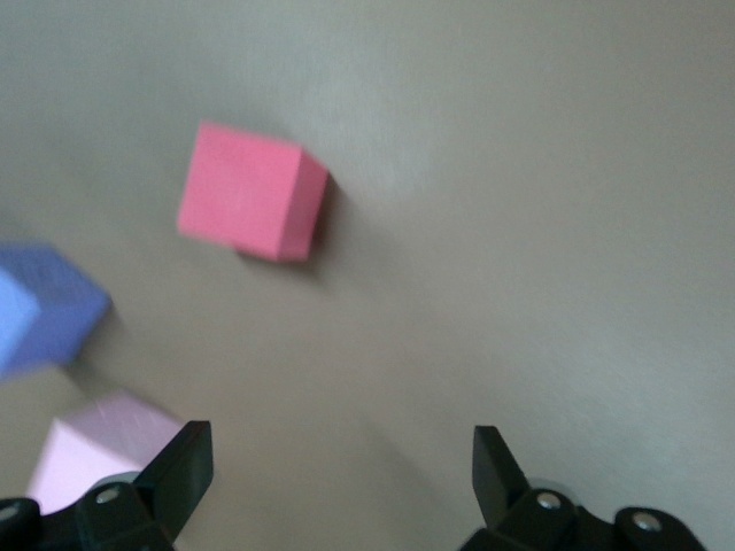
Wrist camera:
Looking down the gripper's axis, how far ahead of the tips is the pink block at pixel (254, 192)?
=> 9 cm
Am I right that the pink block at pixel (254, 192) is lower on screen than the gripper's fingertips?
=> no
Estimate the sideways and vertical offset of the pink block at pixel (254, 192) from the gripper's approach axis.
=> left by 5 cm, then up by 10 cm
